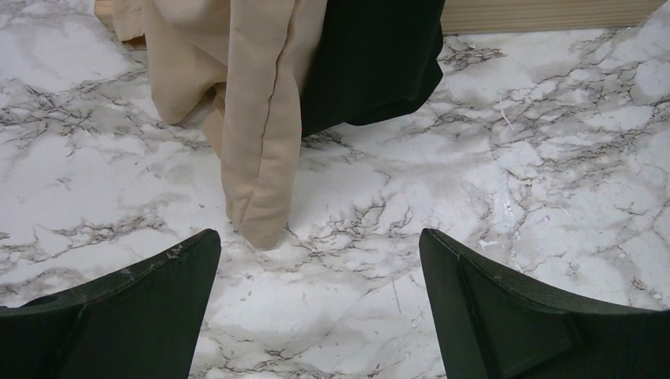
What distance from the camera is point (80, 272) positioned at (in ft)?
1.013

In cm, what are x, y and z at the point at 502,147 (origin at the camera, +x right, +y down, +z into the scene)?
(16.8, -4.7, 34.7)

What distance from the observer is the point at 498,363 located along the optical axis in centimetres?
8.0

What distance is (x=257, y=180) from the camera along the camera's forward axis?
239 millimetres

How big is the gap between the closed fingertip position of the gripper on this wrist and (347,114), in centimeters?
16.1

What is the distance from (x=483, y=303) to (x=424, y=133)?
0.281 metres

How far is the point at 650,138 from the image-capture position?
1.158 ft

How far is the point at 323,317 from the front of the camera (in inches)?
12.00

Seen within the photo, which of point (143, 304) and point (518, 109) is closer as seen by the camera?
point (143, 304)

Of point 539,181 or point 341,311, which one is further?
point 539,181

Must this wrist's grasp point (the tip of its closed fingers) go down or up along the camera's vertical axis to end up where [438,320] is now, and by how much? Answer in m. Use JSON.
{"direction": "down", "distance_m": 0.028}

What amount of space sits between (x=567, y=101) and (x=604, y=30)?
4.17 inches

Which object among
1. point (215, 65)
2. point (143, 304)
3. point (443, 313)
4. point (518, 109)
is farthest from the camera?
point (518, 109)

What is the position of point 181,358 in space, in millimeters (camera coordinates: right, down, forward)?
(-51, 53, 110)

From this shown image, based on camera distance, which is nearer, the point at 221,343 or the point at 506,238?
the point at 221,343

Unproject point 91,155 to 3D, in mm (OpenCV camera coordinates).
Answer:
(-244, -38, 335)

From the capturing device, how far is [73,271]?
1.014 ft

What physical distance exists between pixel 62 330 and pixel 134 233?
0.961 feet

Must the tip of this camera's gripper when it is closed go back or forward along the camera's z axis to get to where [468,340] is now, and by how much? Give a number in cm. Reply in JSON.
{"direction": "back", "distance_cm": 5.2}

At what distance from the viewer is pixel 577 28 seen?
0.379 metres

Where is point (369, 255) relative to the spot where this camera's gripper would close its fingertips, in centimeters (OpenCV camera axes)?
(3.6, 3.9, 17.0)

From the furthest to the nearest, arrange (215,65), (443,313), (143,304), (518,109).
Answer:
(518,109) → (215,65) → (443,313) → (143,304)

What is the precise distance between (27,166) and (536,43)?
547 millimetres

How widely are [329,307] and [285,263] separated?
0.057m

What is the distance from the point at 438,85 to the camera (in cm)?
36.2

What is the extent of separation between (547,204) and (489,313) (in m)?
0.302

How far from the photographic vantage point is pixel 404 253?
0.320m
